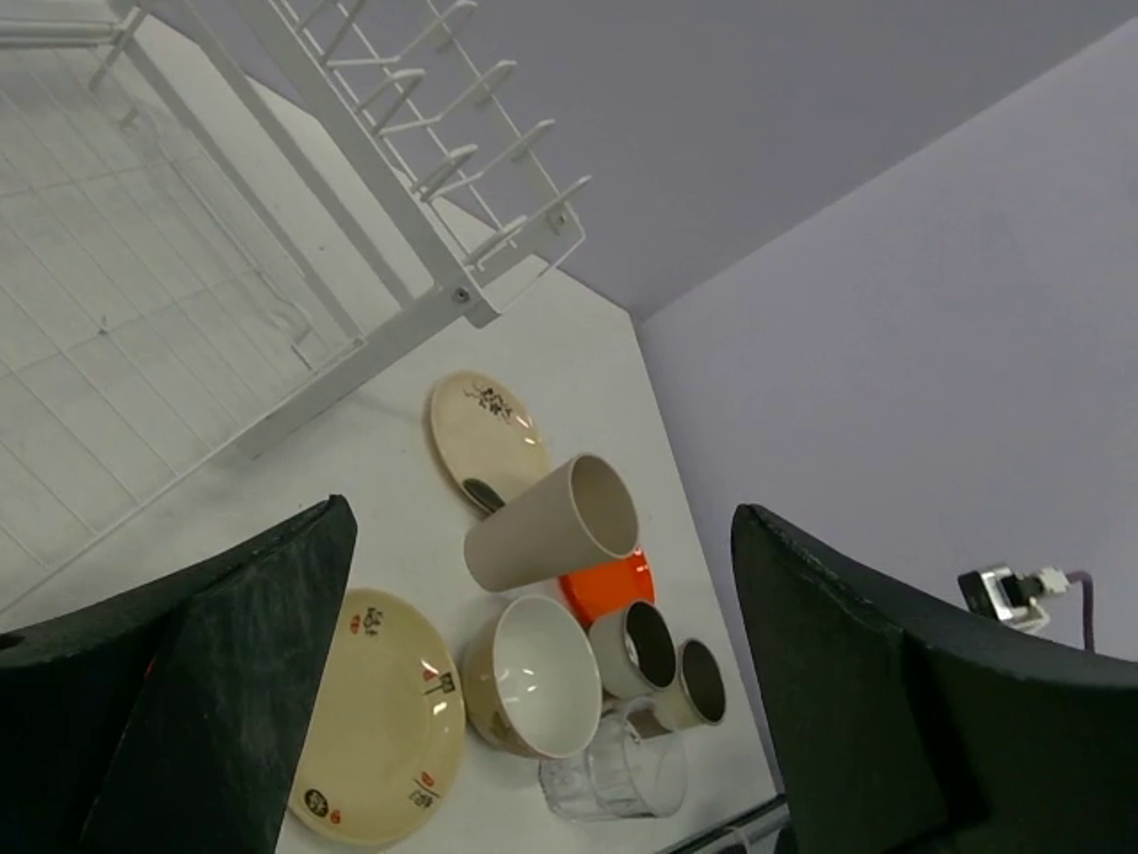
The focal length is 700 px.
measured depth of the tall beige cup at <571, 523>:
51 centimetres.
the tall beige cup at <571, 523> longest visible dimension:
14 centimetres.
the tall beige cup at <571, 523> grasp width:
7 centimetres.
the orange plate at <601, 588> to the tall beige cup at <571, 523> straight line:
21 centimetres.
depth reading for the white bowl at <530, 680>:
56 centimetres.
